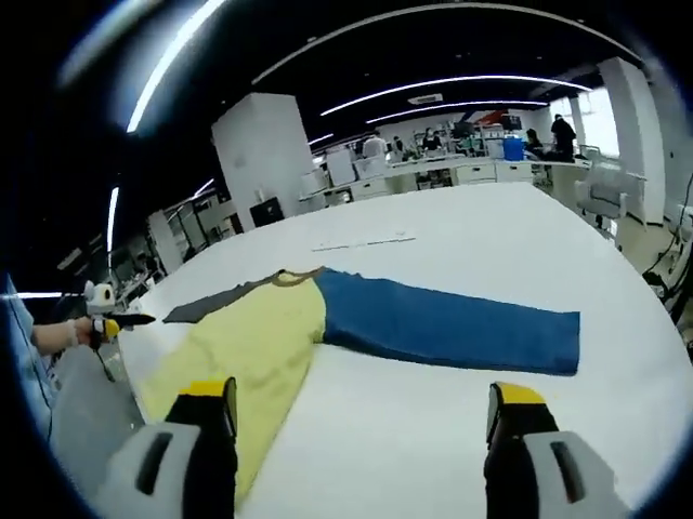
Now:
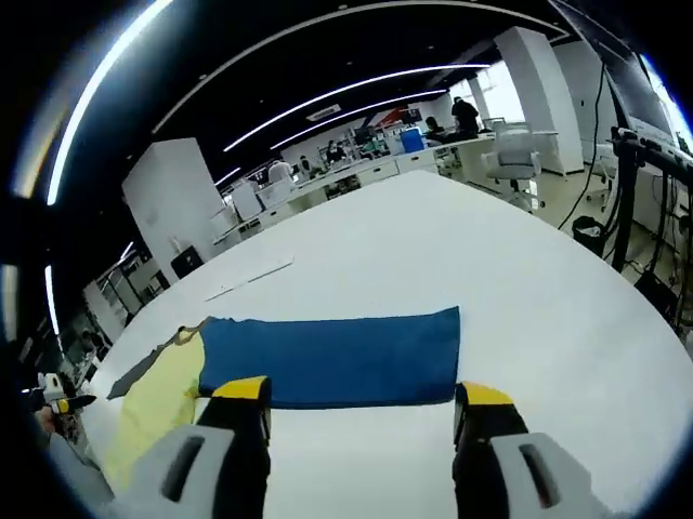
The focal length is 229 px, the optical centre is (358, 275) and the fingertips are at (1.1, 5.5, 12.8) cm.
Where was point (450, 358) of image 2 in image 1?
[574, 349]
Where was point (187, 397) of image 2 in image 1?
[306, 340]
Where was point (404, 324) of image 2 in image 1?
[540, 315]
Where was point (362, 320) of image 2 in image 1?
[505, 304]
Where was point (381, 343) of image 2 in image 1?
[524, 325]
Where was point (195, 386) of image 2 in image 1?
[319, 331]
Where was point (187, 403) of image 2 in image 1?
[305, 347]
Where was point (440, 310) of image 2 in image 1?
[566, 312]
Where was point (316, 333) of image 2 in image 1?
[459, 306]
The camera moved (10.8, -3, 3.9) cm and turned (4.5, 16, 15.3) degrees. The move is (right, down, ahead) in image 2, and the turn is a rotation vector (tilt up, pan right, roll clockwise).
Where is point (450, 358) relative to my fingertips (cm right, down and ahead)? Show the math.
Same point in image 1: (574, 349)
Lens distortion: too large to triangulate
Estimated depth ~ 15.2 cm
Right of the camera ~ 6.8 cm
Down from the camera ~ 6.1 cm
From the fingertips = (right, down, depth) - fingertips = (6.8, 6.1, 15.2) - (1.1, 5.5, 12.8) = (5.7, 0.6, 2.4) cm
Between the fingers? no
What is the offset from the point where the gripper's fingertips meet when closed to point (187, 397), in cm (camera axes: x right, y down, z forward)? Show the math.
Same point in image 1: (306, 340)
Lens distortion: too large to triangulate
Estimated depth ~ 20.1 cm
Right of the camera ~ -21.9 cm
Down from the camera ~ 15.7 cm
From the fingertips = (right, down, depth) - fingertips = (-21.9, 15.7, 20.1) - (1.1, 5.5, 12.8) = (-23.0, 10.2, 7.3) cm
Between the fingers? no
